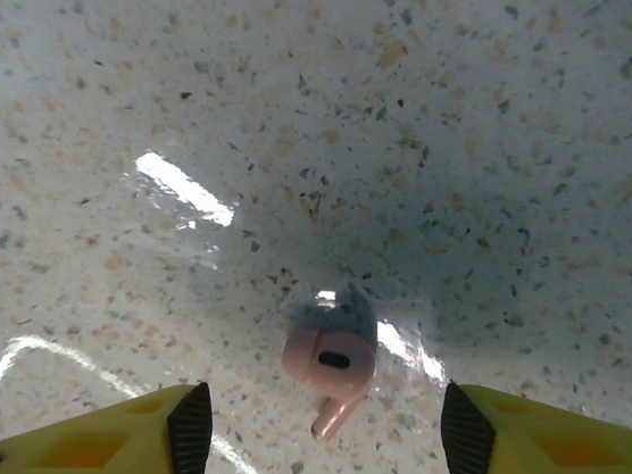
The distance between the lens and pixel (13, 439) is 6.8 centimeters.
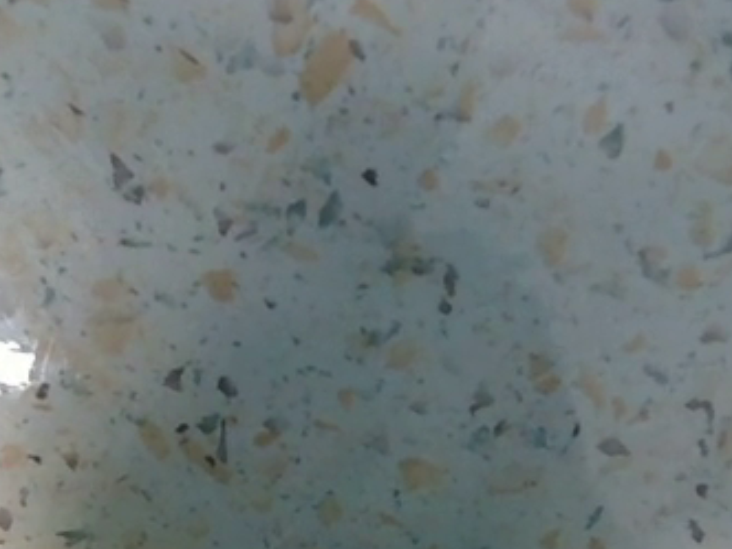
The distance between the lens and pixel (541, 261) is 7.7 centimeters.
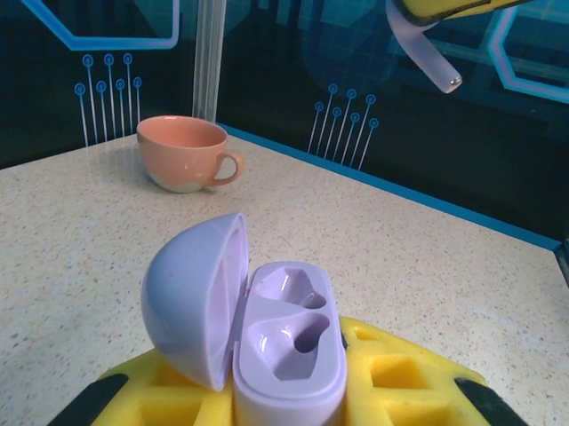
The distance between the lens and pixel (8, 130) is 44.1 centimeters.
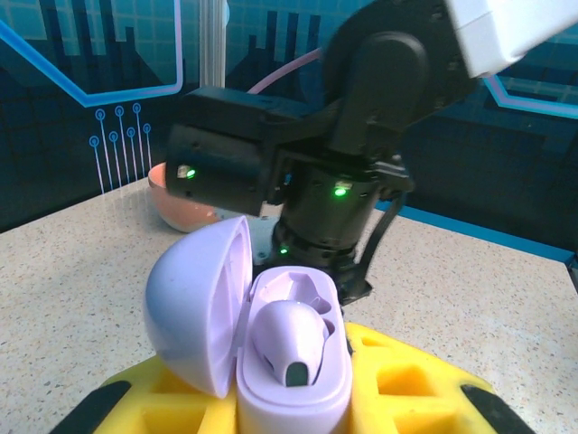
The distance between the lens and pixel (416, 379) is 6.6 centimeters.
